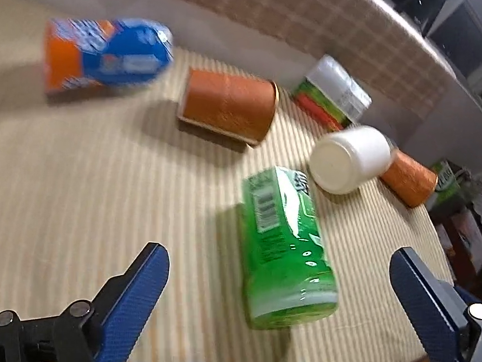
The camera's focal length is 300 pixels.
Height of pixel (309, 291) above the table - 63 mm
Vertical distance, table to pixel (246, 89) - 64 mm
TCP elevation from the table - 108 mm
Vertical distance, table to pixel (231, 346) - 0 mm
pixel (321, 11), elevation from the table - 133 mm
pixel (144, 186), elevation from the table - 0 mm
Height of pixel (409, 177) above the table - 45 mm
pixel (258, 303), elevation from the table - 35 mm
